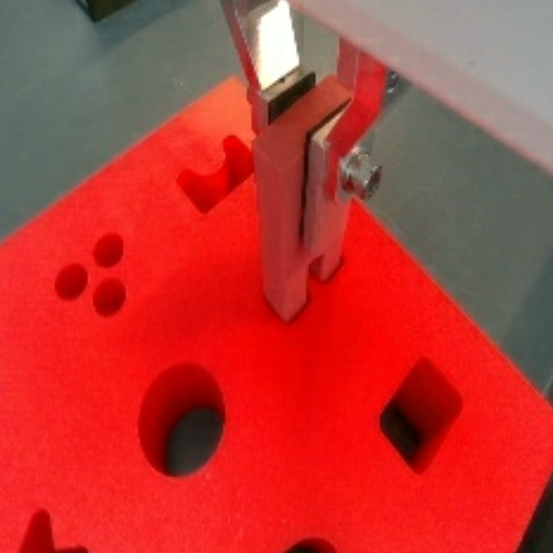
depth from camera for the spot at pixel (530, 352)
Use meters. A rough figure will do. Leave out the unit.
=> 0.23
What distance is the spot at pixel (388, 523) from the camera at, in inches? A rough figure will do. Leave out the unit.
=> 5
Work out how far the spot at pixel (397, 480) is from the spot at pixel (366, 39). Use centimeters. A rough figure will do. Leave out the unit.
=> 12
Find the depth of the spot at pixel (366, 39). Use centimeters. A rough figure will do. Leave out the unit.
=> 8
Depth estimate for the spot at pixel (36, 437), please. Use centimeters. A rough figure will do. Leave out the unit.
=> 15
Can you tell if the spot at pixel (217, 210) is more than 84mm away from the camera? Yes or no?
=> Yes
